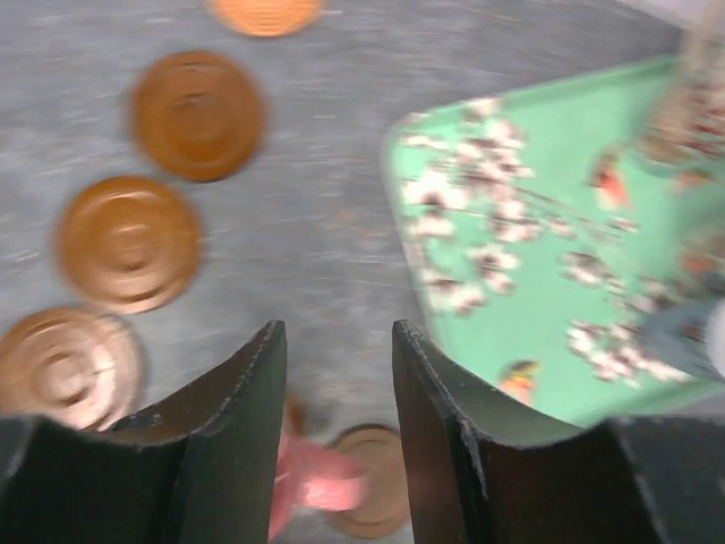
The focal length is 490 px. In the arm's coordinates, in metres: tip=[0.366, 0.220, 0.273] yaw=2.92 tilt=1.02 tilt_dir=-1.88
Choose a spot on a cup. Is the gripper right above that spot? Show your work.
Cup: pixel (684, 334)
Where the gripper would land: (295, 333)
Error right in the picture ~ 0.306 m
Error up in the picture ~ -0.001 m
Picture right, in the arm's axes = (cos(yaw), sin(yaw)) = (cos(2.92), sin(2.92)) = (-0.976, 0.220)
Picture up, in the arm's axes = (-sin(yaw), cos(yaw)) = (-0.220, -0.976)
Move = error right * picture right + error up * picture up = 0.306 * (-0.976, 0.220) + (-0.001) * (-0.220, -0.976) = (-0.298, 0.068) m
Target = tip + move = (0.366, 0.220) + (-0.298, 0.068) = (0.068, 0.288) m
Distance to move = sqrt((-0.298)**2 + 0.068**2) = 0.306 m
Lined up (within 0.02 m)? 0.306 >= 0.02, so no
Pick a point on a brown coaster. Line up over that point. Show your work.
Brown coaster: pixel (197, 104)
Where the gripper would land: (295, 333)
Error right in the picture ~ -0.084 m
Error up in the picture ~ 0.188 m
Picture right, in the arm's axes = (cos(yaw), sin(yaw)) = (cos(2.92), sin(2.92)) = (-0.976, 0.220)
Picture up, in the arm's axes = (-sin(yaw), cos(yaw)) = (-0.220, -0.976)
Move = error right * picture right + error up * picture up = -0.084 * (-0.976, 0.220) + 0.188 * (-0.220, -0.976) = (0.041, -0.202) m
Target = tip + move = (0.366, 0.220) + (0.041, -0.202) = (0.407, 0.018) m
Distance to move = sqrt(0.041**2 + (-0.202)**2) = 0.206 m
Lined up before the move (within 0.02 m)? 0.206 >= 0.02, so no
